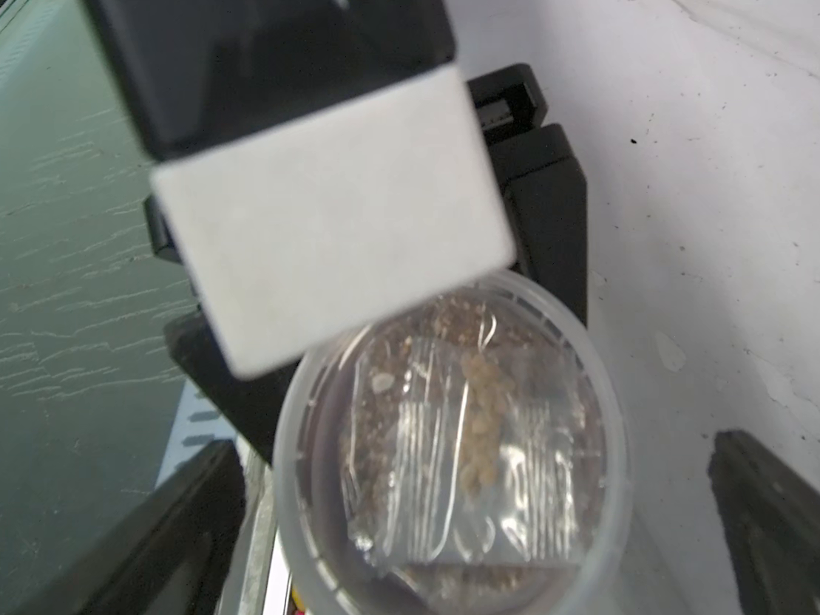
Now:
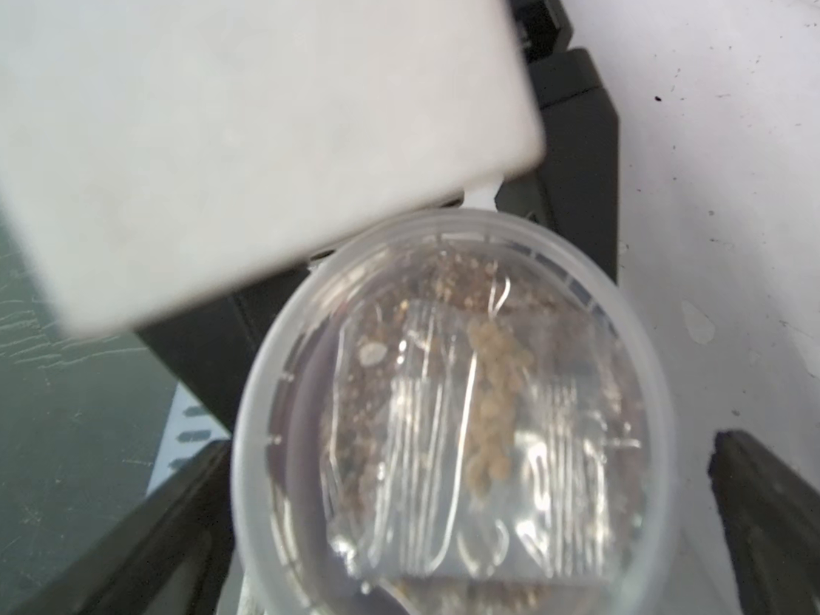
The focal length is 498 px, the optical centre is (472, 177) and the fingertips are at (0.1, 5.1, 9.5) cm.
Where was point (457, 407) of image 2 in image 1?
[452, 426]
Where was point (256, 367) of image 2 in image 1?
[289, 395]
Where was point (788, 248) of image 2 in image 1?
[751, 282]
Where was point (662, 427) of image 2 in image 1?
[615, 441]
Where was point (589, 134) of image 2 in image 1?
[561, 196]
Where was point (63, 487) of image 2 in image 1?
[61, 517]
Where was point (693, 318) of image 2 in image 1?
[666, 347]
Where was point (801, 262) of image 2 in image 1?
[763, 294]
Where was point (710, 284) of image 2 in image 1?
[681, 315]
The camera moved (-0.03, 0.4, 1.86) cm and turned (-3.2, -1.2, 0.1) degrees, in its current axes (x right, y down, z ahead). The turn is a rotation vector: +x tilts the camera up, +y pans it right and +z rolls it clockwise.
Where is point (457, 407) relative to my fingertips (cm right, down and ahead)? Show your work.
In image 1: (452, 426)
Lens distortion: small, but non-square pixels can throw off triangulation
Estimated depth: about 7.8 cm
Right of the camera: about -0.2 cm
Down from the camera: about 3.4 cm
From the fingertips = (right, down, depth) - fingertips = (-0.2, 3.4, 7.8) - (0.1, 5.1, 9.5) = (-0.3, -1.7, -1.7) cm
Would the fingertips close on that exact spot? no
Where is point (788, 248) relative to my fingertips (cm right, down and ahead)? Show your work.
In image 1: (751, 282)
Lens distortion: small
Without the rotation = (751, 282) rotated by (3.2, 1.2, -0.1) degrees = (762, 254)
Disparity in x = 762 - 788 = -26 px
Pixels from centre = 762 - 472 = 290 px
Depth = (focal length * move right - pixels from centre * move ahead) / disparity = (498 * (-0.03) - 290 * 1.86) / (-26) = (-14.94 - 539.4) / (-26) = -554.34 / (-26) = 21.3 cm
Right of the camera: about 13.5 cm
Down from the camera: about 2.8 cm
From the fingertips = (right, down, depth) - fingertips = (13.5, 2.8, 21.3) - (0.1, 5.1, 9.5) = (13.4, -2.3, 11.8) cm
Would the fingertips close on that exact spot? no
